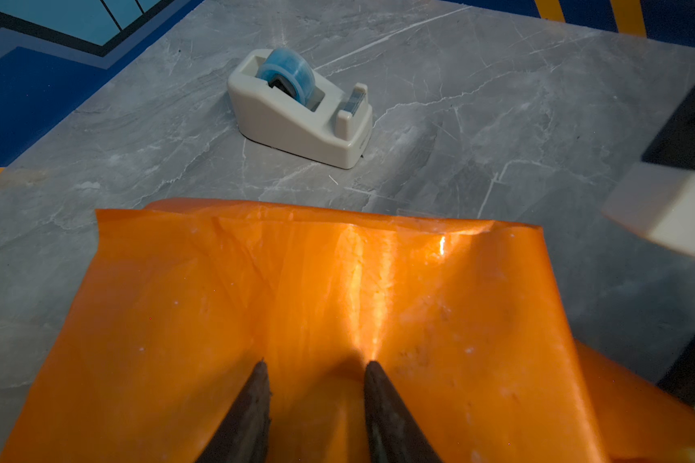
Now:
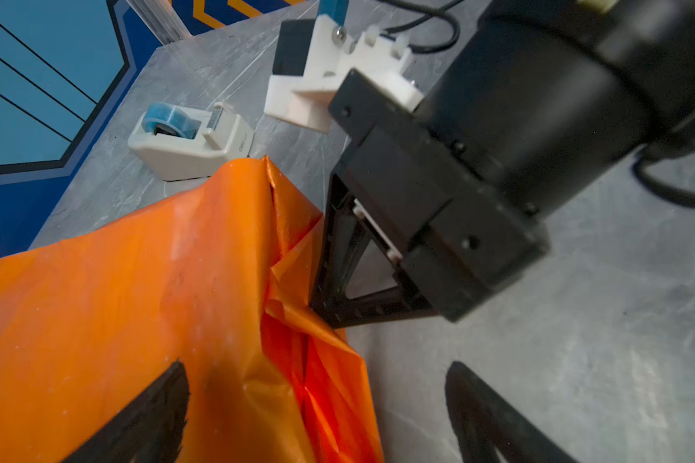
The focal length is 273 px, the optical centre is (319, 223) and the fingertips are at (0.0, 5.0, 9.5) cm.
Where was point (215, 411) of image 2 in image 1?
out of view
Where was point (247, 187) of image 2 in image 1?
[542, 276]
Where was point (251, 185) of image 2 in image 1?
[545, 276]
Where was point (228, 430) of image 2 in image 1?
out of view
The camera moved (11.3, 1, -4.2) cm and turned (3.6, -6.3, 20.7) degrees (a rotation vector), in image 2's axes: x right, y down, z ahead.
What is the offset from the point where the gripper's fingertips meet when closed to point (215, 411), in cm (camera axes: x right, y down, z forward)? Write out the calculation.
Same point in image 1: out of view, so can't triangulate
Estimated depth ≈ 9.7 cm
Right of the camera ≈ -3.7 cm
Down from the camera ≈ 6.2 cm
Offset = (right, down, depth) − fingertips = (-3.7, 6.2, 9.7) − (0.0, 5.0, 9.5) = (-3.7, 1.2, 0.2) cm
Is that point where the fingertips would close? maybe
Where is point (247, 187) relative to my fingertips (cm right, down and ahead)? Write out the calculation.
Same point in image 1: (542, 276)
Lens distortion: small
Corrected for the turn = (542, 276) rotated by (-3.6, 6.3, -20.7) degrees = (607, 202)
Disparity in x = 607 − 247 = 360 px
Pixels from centre = 607 − 319 = 288 px
Depth = (focal length × move right − pixels from centre × move ahead) ÷ disparity = (273 × 11.3 − 288 × (-4.2)) ÷ 360 = (3084.9 − (-1209.6)) ÷ 360 = 4294.5 ÷ 360 = 11.9 cm
Right of the camera = (x − centre x) × depth ÷ focal length = (247 − 319) × 11.9 ÷ 273 = -3.1 cm
Down from the camera = (y − centre y) × depth ÷ focal length = (187 − 223) × 11.9 ÷ 273 = -1.6 cm
Offset = (right, down, depth) − fingertips = (-3.1, -1.6, 11.9) − (0.0, 5.0, 9.5) = (-3.1, -6.6, 2.4) cm
Is that point where the fingertips would close? no
